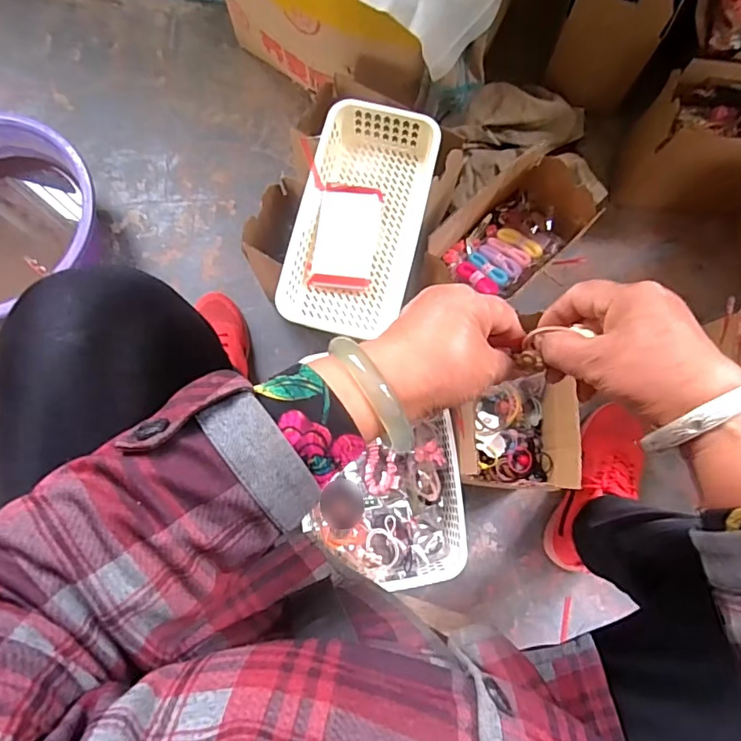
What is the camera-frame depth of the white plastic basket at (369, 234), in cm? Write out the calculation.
Opposite edges: (388, 105), (331, 333)
Physical span across the view ≈ 26.5 cm
Span in the image = √((388 - 331)² + (333 - 105)²) = 235 px
Focal length ≈ 530 px
Depth = focal length · physical span / span in the image = 530 · 26.5 / 235 = 59.8 cm
